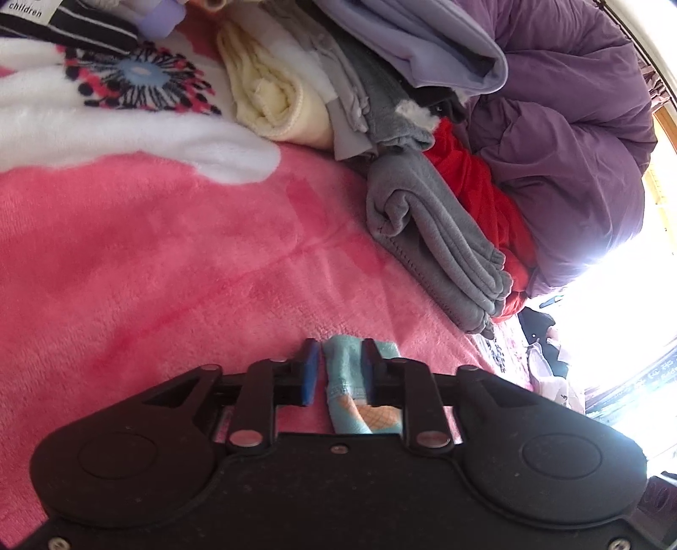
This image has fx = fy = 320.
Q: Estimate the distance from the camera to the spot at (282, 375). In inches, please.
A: 4in
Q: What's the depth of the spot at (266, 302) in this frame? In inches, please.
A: 6in
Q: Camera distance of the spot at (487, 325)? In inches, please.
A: 14in
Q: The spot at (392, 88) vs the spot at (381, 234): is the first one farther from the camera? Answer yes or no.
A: No
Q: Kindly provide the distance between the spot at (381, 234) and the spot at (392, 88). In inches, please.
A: 5in
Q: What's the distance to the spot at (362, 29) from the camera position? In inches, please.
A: 7in
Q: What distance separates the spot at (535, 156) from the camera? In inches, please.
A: 17in
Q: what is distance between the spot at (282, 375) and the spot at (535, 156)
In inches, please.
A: 21in
